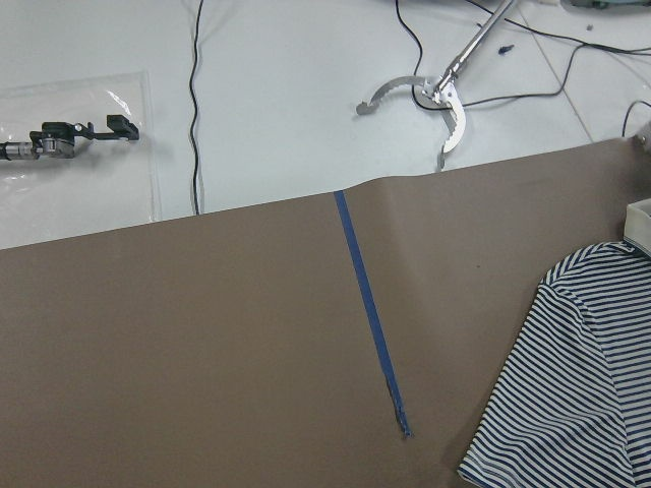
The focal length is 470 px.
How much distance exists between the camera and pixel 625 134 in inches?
27.35

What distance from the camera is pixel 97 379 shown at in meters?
0.423

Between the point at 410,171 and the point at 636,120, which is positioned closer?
the point at 410,171

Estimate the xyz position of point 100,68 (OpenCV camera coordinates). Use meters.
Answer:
(-0.331, -0.262, 0.692)

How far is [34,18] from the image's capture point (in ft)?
2.375

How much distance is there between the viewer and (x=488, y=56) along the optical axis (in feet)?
2.443

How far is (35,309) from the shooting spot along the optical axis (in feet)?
1.459

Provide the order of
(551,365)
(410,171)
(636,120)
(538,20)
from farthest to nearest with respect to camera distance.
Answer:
(538,20) > (636,120) > (410,171) > (551,365)

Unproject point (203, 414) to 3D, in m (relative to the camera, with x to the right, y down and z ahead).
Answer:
(-0.107, 0.147, 0.416)

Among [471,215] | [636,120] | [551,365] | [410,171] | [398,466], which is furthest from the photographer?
[636,120]

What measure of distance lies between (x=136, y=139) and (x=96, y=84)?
0.121 m

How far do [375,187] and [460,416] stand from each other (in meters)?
0.243

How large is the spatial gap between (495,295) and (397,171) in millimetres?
241

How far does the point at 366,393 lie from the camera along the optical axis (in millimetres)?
430

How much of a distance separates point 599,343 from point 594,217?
0.465ft

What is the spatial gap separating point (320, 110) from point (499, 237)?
32.4cm

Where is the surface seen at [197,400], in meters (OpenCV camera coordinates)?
(-0.114, 0.136, 0.420)

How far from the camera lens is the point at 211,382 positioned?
0.427 m

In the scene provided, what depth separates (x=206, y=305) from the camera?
0.455 meters

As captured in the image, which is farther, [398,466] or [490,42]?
[490,42]

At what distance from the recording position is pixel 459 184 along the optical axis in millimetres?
523

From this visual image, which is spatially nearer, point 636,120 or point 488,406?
point 488,406

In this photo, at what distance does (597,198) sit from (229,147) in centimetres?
45.9
